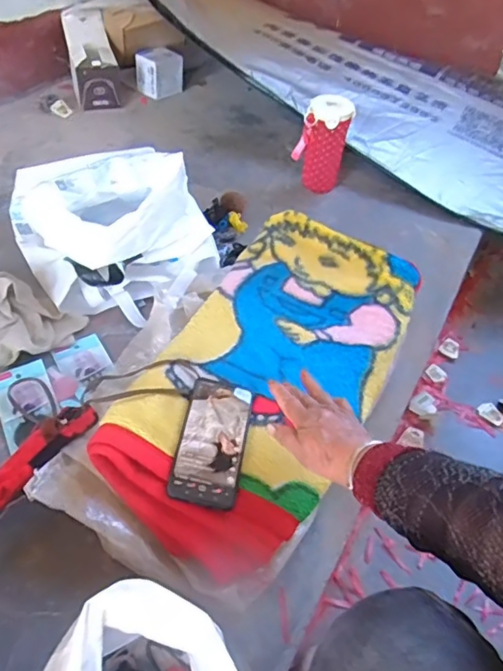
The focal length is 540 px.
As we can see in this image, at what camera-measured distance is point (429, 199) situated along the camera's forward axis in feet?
4.174

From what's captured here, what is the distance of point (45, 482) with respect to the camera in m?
0.603

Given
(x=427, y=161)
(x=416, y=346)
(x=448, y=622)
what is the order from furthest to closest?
(x=427, y=161) → (x=416, y=346) → (x=448, y=622)

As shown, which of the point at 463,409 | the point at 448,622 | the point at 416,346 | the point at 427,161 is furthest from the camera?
the point at 427,161

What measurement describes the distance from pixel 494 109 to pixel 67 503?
4.958ft

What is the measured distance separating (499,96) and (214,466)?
148.3cm

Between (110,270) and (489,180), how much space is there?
3.136ft

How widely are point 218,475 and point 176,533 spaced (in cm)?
7.8

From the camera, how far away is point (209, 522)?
1.969 ft

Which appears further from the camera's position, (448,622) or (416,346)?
(416,346)

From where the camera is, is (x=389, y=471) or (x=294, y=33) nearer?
(x=389, y=471)

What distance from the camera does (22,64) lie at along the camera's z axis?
1.424 metres

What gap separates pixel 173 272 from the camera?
0.967 meters

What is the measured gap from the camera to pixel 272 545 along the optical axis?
2.012 ft

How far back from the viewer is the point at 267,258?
85.6 centimetres

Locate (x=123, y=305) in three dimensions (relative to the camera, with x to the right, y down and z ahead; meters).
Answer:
(-0.213, -0.050, 0.897)

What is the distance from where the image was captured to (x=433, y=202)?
127.2 centimetres

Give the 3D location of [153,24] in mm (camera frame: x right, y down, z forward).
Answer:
(-259, -822, 1429)

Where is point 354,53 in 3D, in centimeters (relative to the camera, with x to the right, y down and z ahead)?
(30.0, -81.6, 156.1)

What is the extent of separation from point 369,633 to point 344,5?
6.900 feet

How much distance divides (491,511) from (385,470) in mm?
115

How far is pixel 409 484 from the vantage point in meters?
0.465

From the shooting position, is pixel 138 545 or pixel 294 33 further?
pixel 294 33
